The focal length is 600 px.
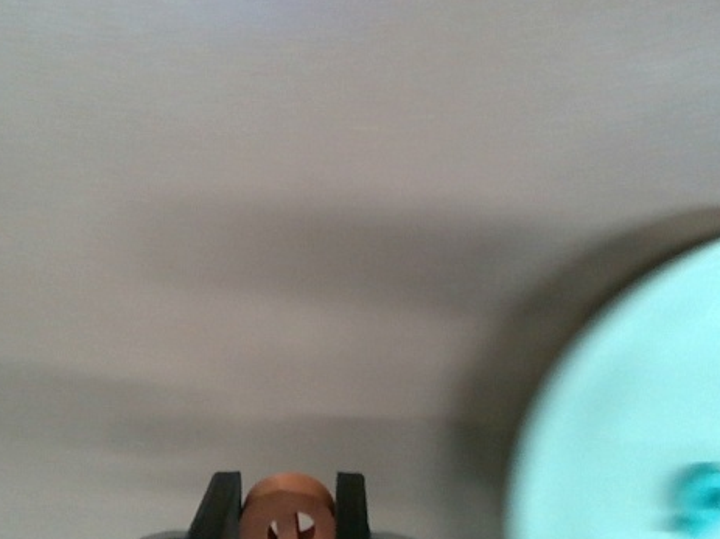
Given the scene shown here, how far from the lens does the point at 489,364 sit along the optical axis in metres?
0.224

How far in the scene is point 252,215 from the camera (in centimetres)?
20.0

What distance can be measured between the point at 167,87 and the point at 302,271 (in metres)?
0.073

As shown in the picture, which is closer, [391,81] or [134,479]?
[391,81]

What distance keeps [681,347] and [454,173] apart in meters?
0.109

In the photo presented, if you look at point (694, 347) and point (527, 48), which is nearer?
point (527, 48)

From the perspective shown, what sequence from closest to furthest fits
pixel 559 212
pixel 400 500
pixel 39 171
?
pixel 39 171
pixel 559 212
pixel 400 500

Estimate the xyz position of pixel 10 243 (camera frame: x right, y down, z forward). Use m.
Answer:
(-0.115, -0.009, 0.192)

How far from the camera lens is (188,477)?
0.727 feet

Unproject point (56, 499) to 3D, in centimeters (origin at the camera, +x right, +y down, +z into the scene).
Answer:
(-11.4, 8.7, 21.7)

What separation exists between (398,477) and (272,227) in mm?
109

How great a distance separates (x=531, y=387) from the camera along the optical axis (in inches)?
9.01

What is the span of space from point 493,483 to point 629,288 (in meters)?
0.091

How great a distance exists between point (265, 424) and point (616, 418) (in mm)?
134

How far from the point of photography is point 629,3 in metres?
0.199

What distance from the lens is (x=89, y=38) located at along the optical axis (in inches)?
7.09

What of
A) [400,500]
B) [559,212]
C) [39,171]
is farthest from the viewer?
[400,500]

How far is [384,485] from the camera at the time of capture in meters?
0.232

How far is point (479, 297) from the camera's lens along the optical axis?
217 mm

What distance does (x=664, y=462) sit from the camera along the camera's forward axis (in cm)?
24.1

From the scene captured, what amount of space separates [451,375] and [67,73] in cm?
16.4

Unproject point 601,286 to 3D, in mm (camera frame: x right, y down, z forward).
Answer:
(87, 6, 222)
